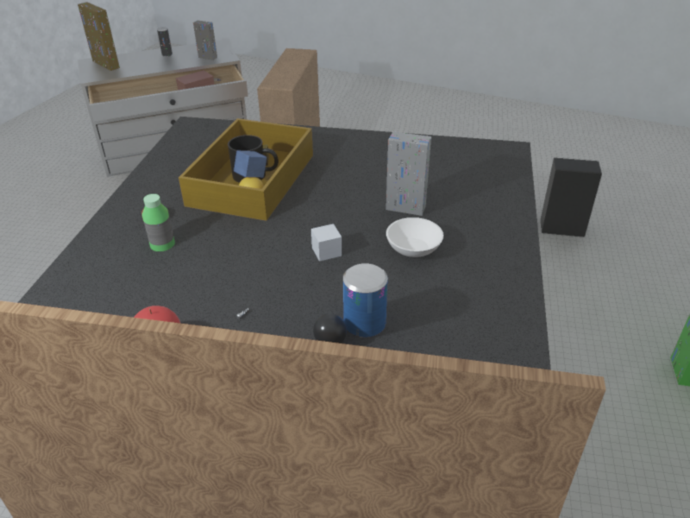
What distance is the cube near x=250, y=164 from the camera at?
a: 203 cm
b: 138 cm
b

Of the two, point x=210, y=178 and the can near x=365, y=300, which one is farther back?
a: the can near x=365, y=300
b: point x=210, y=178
b

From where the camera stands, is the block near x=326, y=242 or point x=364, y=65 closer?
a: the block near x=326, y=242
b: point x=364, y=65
a

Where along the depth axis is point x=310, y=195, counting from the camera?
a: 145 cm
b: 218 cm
a

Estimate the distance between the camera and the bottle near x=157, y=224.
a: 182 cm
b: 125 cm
b

